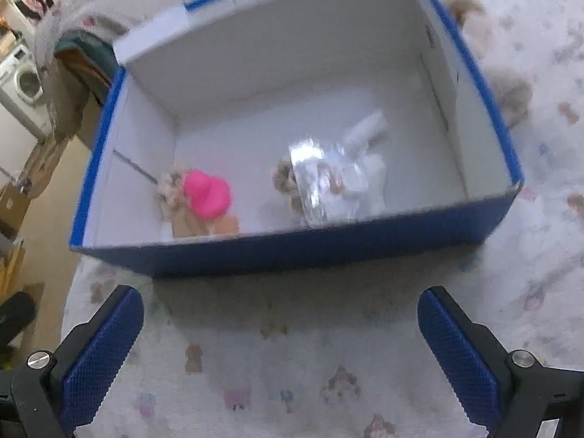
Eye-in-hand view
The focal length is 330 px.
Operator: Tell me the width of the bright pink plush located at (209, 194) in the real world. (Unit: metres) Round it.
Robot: 0.05
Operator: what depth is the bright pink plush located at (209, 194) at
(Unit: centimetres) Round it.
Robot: 33
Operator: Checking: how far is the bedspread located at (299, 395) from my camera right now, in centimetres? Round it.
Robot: 22
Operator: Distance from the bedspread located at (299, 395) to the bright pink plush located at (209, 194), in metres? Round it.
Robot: 0.21
